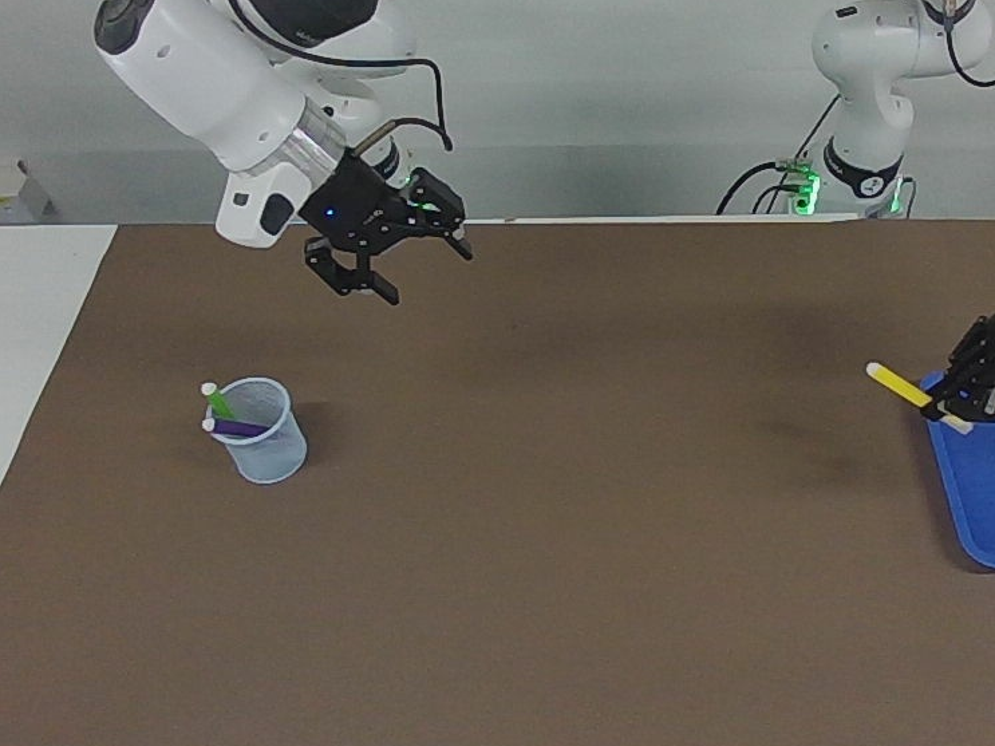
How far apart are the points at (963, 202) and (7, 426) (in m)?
2.036
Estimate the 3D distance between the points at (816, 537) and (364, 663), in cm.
51.7
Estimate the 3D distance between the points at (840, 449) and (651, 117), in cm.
109.5
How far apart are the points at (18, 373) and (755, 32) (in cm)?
141.8
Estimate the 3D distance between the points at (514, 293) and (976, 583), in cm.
69.4
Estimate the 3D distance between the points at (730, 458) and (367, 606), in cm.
45.3
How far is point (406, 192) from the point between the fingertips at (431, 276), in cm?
11.0
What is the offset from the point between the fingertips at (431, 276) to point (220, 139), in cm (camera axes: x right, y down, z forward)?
-11.3, -7.7, -20.5
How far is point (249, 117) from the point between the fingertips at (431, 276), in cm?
24.8
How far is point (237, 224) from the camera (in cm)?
65.7
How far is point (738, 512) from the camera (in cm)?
97.0
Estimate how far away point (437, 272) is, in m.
1.179
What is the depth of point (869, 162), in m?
1.286
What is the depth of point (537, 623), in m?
0.888
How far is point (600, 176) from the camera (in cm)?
197.9
